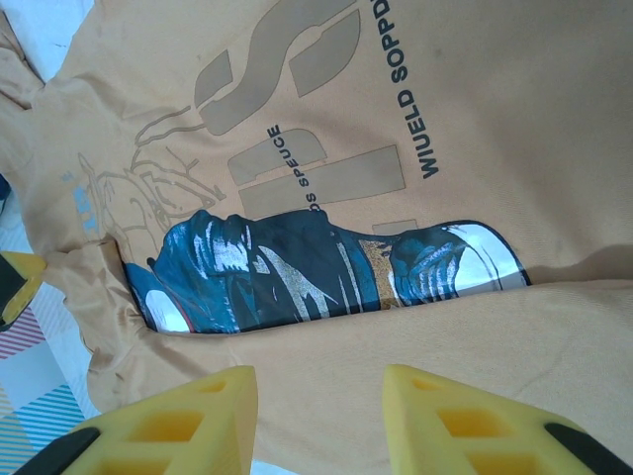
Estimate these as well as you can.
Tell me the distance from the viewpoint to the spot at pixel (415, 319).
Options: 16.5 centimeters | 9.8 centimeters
16.5 centimeters
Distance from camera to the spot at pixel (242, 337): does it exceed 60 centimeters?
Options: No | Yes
No
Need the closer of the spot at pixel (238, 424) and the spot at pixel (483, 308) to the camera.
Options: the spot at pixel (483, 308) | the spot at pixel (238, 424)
the spot at pixel (238, 424)
